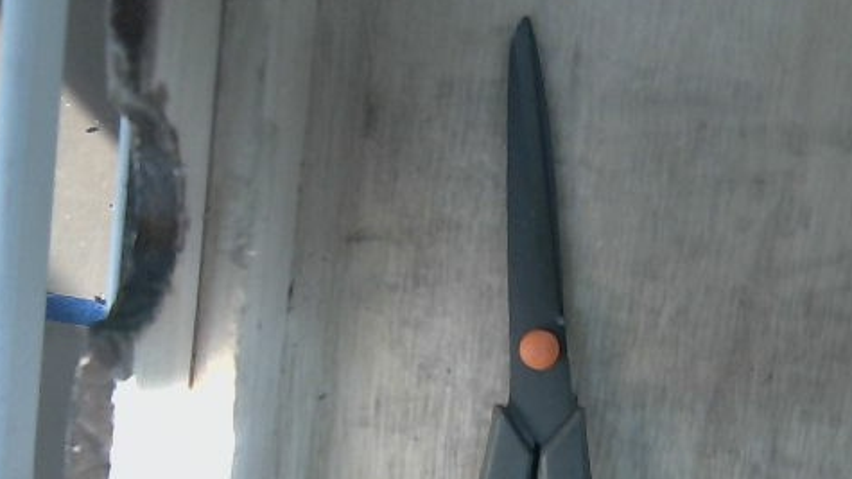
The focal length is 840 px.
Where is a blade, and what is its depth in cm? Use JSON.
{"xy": [542, 400], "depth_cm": 20.9}
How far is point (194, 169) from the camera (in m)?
0.17
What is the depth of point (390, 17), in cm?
20.5
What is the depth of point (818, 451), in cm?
21.5
